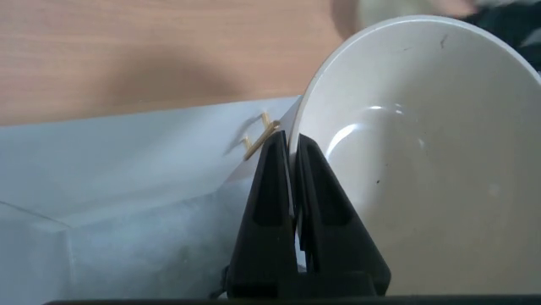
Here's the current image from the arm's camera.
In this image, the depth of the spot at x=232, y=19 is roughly 10.3 inches.
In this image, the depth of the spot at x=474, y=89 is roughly 5.8 inches.
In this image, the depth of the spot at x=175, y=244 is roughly 34.6 inches.
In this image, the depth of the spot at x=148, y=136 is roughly 10.1 inches.
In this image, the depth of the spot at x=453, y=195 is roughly 6.4 inches.
